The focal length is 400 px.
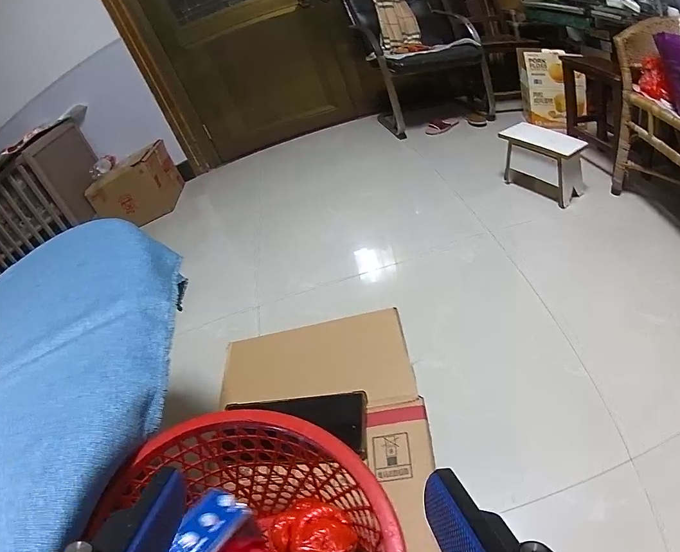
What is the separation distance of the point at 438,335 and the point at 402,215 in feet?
2.018

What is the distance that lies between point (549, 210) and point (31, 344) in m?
1.515

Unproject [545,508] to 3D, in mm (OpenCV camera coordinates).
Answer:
(422, 424, 601)

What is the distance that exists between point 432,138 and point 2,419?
2108 millimetres

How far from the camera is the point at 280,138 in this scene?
8.434ft

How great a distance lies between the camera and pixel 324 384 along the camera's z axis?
424 millimetres

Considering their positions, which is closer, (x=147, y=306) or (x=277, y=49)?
(x=147, y=306)

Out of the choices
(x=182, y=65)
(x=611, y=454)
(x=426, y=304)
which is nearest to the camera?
(x=611, y=454)

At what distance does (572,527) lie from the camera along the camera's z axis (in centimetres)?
55.1

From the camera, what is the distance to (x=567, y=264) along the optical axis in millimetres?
1087

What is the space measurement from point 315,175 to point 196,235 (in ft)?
2.162

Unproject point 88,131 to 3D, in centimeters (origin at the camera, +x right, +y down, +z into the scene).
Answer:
(-162.7, -108.7, 216.8)

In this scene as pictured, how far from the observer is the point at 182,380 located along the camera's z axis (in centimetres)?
112.5

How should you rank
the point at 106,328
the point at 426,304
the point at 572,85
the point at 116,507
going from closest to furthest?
the point at 116,507 < the point at 106,328 < the point at 426,304 < the point at 572,85

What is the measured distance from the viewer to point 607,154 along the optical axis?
1.547m

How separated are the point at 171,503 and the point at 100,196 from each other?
242.2 cm

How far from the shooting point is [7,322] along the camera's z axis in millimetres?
437

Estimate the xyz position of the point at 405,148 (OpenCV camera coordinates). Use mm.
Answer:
(345, -673, 1967)

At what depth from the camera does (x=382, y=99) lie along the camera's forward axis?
2.505 meters

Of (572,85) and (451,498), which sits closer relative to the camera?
(451,498)

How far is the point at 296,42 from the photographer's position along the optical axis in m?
2.190

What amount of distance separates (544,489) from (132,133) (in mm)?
2800

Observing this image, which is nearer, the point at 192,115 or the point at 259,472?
the point at 259,472
